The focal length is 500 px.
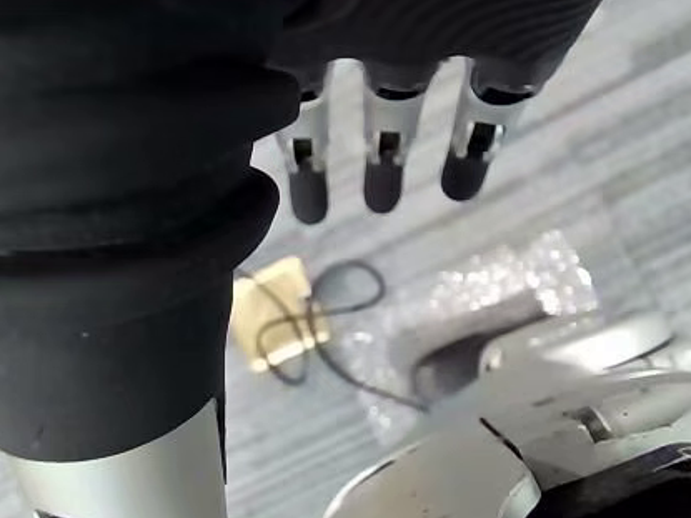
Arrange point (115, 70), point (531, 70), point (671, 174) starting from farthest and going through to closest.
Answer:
point (671, 174)
point (531, 70)
point (115, 70)

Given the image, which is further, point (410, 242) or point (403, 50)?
point (410, 242)

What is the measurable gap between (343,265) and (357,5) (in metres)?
0.569

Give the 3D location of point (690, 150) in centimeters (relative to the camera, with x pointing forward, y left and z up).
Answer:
(57.4, -41.1, 12.9)

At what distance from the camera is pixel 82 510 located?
0.069 m

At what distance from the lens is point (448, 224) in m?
0.611

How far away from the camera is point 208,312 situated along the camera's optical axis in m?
0.067

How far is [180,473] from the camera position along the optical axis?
7.1 cm

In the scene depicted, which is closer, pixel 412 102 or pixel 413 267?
pixel 412 102

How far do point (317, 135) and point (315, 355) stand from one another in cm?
51.2

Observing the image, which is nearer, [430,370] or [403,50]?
[403,50]

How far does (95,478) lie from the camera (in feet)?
0.218

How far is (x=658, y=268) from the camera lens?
0.570 metres

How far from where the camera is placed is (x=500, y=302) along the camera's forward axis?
0.590 metres

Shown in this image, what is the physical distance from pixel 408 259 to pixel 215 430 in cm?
54.8

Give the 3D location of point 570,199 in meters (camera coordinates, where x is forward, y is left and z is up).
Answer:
(0.593, -0.272, 0.072)

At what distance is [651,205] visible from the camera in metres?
0.577

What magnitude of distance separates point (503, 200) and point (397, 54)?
552 mm

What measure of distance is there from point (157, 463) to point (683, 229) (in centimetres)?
65.9

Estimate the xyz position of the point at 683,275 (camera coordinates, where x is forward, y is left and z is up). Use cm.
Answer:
(56.5, -39.5, -2.0)

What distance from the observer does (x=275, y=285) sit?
65.5 cm

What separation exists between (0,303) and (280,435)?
25.74 inches

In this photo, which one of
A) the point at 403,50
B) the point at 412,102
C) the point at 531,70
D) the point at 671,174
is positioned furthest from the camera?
the point at 671,174
